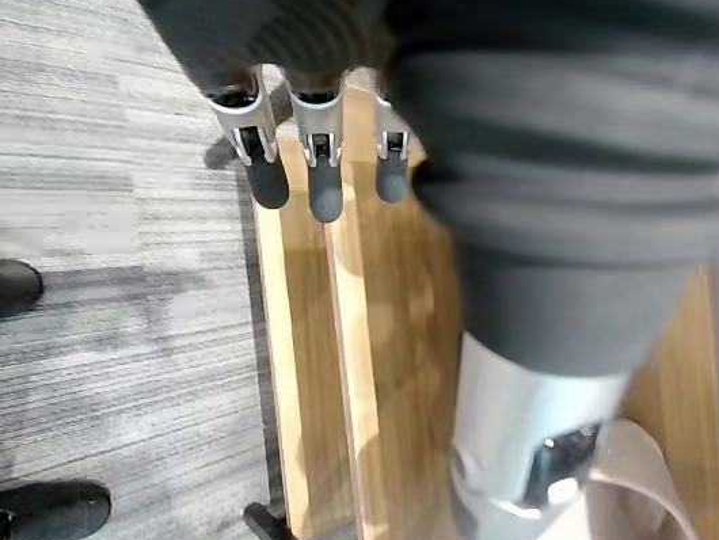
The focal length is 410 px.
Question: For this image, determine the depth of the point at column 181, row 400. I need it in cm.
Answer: The point at column 181, row 400 sits about 56.5 cm away.

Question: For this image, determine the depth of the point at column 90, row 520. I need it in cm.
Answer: The point at column 90, row 520 sits about 48.6 cm away.

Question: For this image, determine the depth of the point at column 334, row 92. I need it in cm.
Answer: The point at column 334, row 92 sits about 9.8 cm away.

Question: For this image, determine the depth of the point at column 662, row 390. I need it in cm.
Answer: The point at column 662, row 390 sits about 38.3 cm away.

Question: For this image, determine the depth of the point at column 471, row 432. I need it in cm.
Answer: The point at column 471, row 432 sits about 11.6 cm away.

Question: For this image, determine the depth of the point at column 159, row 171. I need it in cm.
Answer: The point at column 159, row 171 sits about 56.1 cm away.

